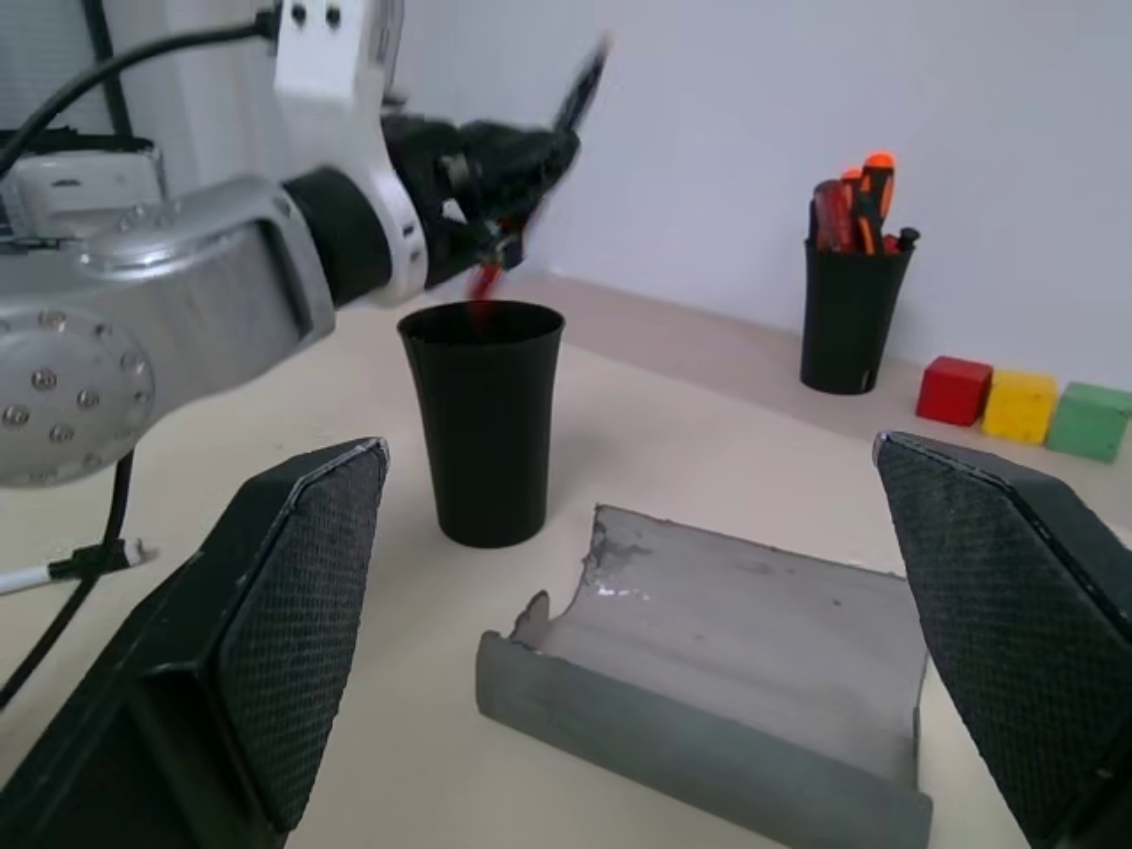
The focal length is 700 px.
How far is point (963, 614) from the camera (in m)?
0.079
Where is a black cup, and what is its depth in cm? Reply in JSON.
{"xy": [858, 331], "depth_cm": 53.1}
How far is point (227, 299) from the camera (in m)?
0.203
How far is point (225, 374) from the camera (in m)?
0.211
